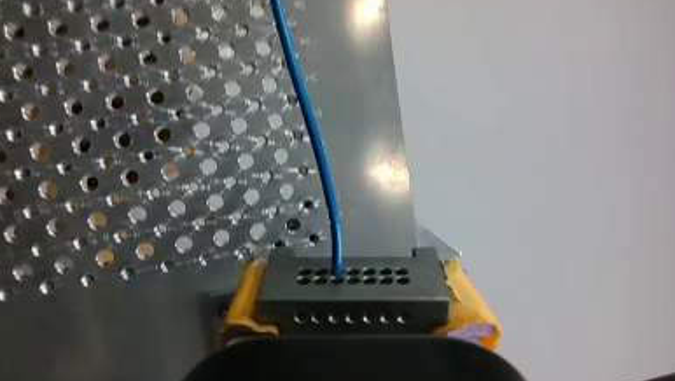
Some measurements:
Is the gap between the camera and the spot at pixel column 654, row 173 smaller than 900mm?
yes

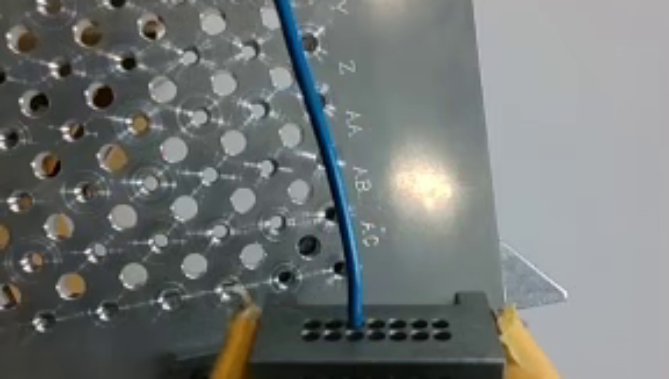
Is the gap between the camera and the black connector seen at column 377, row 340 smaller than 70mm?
no

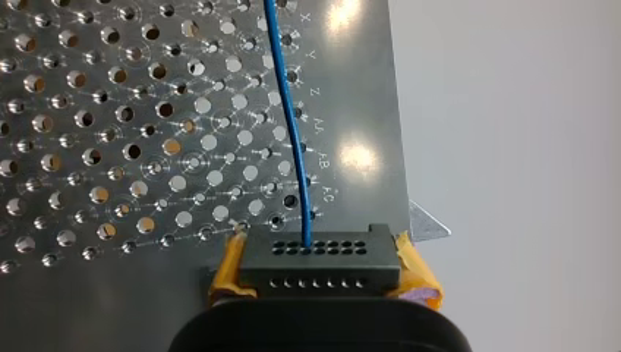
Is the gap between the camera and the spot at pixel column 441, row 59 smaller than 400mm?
yes

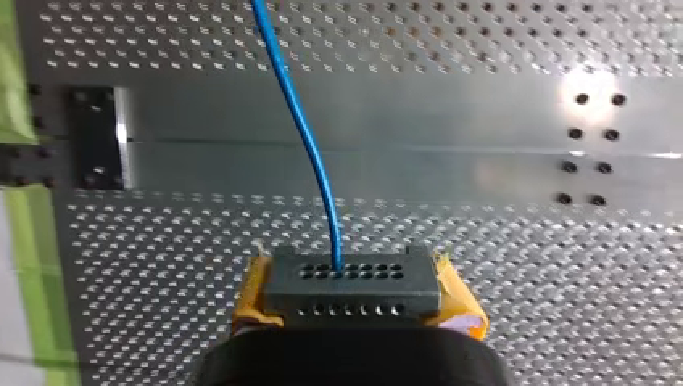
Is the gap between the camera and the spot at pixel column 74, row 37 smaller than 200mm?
no

